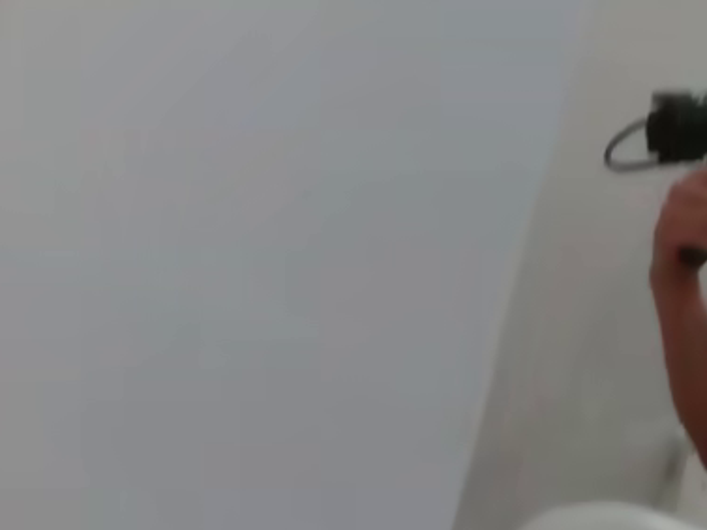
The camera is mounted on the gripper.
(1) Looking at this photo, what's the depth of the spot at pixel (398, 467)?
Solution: About 0.771 m
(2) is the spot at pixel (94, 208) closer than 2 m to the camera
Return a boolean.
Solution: True
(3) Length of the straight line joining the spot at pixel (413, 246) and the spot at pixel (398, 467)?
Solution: About 0.154 m
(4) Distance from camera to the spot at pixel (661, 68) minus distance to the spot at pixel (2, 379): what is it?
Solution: About 0.869 m
